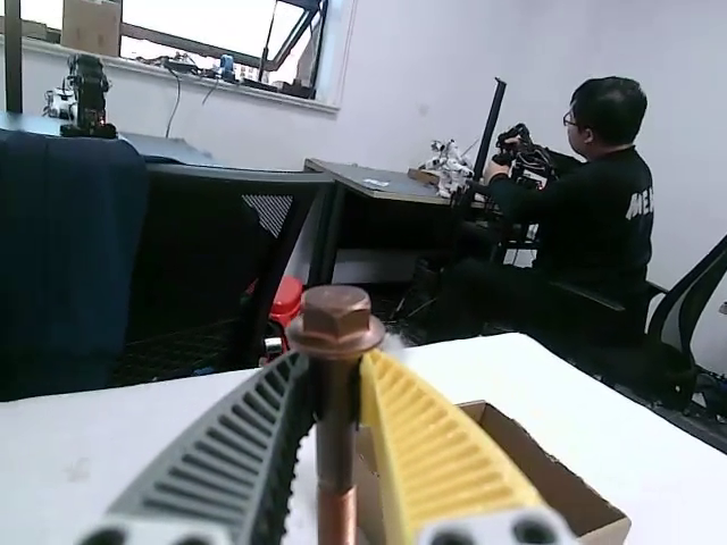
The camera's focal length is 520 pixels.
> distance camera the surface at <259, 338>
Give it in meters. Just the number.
0.599
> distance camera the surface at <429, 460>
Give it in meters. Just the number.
0.086
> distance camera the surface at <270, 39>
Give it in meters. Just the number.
1.564
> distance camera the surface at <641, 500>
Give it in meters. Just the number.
0.432
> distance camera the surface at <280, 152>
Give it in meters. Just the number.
1.749
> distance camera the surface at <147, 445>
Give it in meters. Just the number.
0.357
